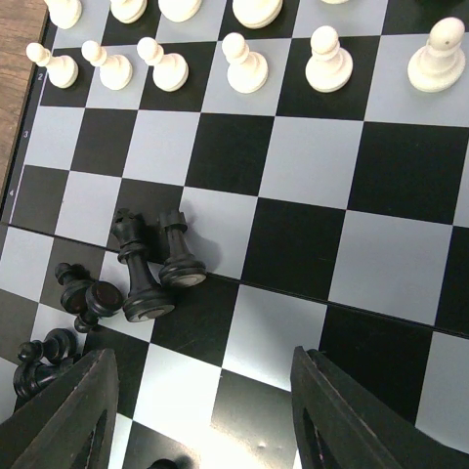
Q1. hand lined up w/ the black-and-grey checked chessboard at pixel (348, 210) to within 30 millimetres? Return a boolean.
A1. false

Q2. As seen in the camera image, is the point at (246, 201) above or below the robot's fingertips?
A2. above

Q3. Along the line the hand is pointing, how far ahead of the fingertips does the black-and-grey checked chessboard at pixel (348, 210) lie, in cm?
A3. about 5.0 centimetres

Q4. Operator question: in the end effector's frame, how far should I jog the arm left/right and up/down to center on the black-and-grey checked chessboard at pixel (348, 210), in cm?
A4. 4.9 centimetres to the right and 2.4 centimetres up

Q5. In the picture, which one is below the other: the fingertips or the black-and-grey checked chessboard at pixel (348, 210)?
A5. the fingertips

